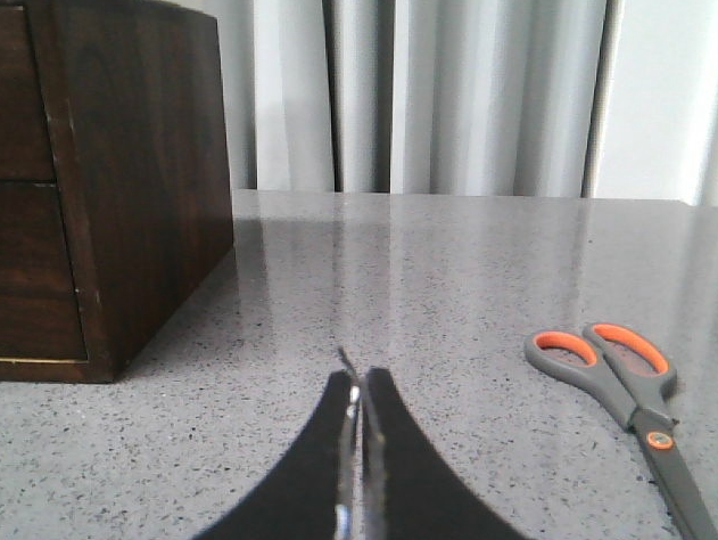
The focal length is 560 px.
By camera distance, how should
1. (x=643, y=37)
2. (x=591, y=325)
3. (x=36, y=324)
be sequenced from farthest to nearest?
(x=643, y=37) > (x=591, y=325) > (x=36, y=324)

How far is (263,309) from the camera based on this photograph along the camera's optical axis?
0.41m

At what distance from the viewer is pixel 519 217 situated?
643 millimetres

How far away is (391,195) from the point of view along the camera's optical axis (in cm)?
74.6

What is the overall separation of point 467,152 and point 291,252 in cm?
32.1

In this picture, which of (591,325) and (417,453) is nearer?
(417,453)

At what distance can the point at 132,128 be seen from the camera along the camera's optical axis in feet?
1.08

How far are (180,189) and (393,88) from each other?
1.262 feet

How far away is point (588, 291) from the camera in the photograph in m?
0.44

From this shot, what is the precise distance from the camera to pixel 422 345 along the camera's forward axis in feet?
1.18

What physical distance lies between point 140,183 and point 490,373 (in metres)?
0.24

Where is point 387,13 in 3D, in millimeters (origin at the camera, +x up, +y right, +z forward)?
(319, 35, 689)

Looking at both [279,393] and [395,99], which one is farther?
[395,99]

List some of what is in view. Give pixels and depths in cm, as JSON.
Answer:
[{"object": "curtain", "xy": [450, 99], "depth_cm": 72.0}, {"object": "scissors", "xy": [627, 393], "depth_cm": 29.3}]

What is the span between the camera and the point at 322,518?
0.219 ft

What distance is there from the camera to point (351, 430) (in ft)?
0.30

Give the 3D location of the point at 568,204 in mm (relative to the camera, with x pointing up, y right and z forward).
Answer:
(82, 262, 696)

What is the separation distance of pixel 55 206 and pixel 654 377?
32.6 centimetres
